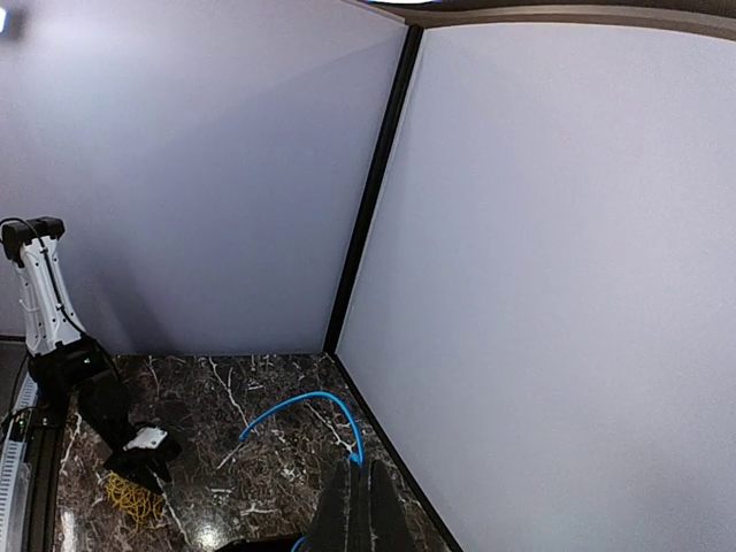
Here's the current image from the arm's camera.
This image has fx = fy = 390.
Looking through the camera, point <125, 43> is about 61.7 cm away.
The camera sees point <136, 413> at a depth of 72.9 cm.
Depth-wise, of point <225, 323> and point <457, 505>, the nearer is point <457, 505>.
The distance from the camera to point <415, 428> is 82.2 cm.
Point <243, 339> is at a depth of 107.3 cm.
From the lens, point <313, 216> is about 99.9 cm away.
